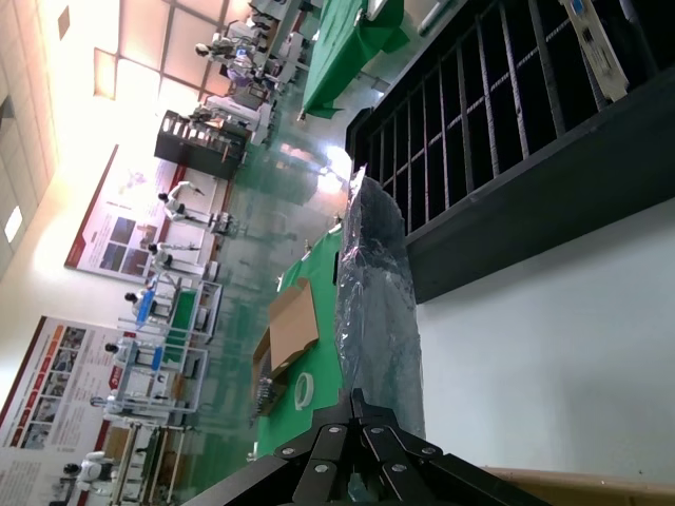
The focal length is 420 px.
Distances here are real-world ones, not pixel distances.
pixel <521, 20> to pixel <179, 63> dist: 829 cm.
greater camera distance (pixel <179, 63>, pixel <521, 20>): Pixel <179, 63>.
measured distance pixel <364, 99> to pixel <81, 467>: 607 cm.
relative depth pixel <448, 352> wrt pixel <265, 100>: -620 cm.
